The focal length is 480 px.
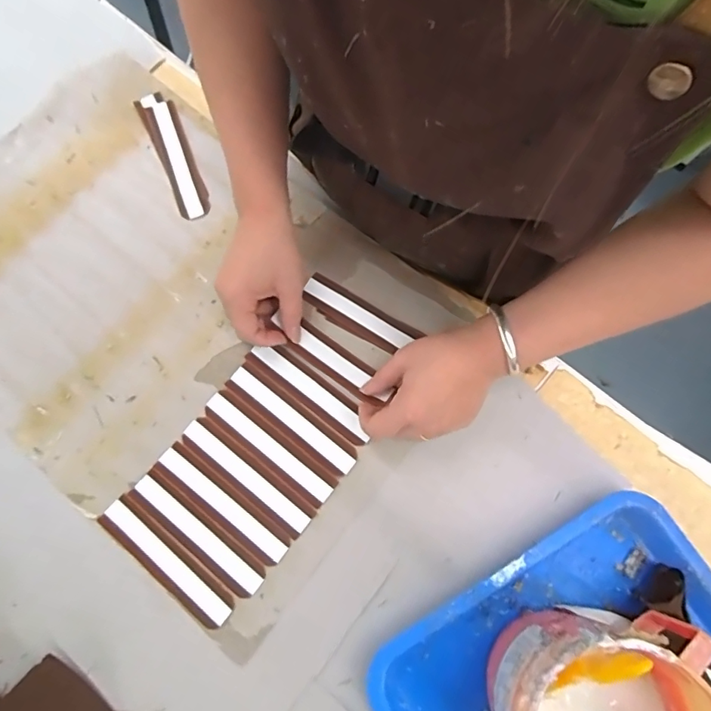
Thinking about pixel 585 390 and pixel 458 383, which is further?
pixel 585 390

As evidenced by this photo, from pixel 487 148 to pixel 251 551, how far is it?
0.36 m

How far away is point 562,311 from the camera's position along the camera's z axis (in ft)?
1.11

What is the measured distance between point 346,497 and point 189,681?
18.9 cm

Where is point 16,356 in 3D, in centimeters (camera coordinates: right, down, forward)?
(-32.6, 0.1, 46.0)

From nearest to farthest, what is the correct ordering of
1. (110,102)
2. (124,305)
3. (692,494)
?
(692,494)
(124,305)
(110,102)

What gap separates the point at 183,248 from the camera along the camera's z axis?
1.610ft

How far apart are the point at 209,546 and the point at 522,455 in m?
0.29

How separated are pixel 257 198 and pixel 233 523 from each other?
0.28m

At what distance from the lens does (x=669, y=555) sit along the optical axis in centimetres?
39.3

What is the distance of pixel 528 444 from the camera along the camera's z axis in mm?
437

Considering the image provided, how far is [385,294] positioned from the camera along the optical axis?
1.542 feet

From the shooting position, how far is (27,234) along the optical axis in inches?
19.52

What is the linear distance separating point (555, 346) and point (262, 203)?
0.25 meters

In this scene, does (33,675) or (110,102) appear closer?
(33,675)

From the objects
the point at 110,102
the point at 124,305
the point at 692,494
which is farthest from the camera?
the point at 110,102

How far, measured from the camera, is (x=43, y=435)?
1.430 ft

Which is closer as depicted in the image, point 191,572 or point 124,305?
point 191,572

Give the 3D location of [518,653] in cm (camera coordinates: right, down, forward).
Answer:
(11.5, 21.0, 33.6)

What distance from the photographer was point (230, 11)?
0.33 m

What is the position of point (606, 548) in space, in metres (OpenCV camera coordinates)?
(0.217, 0.166, 0.412)

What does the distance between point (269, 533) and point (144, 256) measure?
30.1cm

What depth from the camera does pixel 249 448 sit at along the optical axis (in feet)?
1.46
